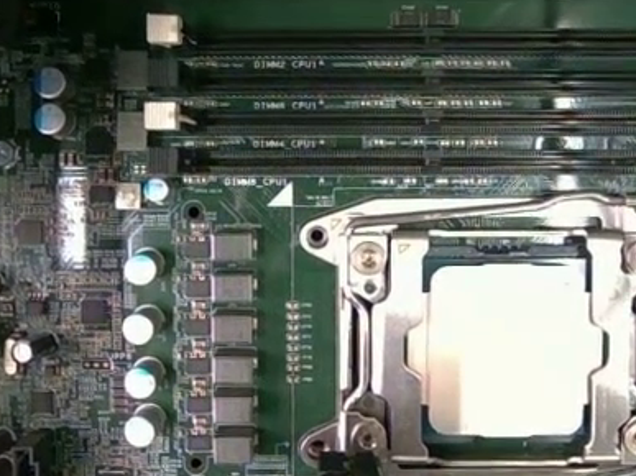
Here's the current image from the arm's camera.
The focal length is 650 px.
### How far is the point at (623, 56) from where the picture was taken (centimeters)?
16.3

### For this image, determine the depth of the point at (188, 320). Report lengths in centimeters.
17.0

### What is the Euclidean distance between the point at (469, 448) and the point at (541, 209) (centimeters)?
6.4

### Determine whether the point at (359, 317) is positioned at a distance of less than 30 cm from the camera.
yes

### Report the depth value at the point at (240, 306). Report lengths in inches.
6.6

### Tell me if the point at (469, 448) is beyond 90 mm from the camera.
yes

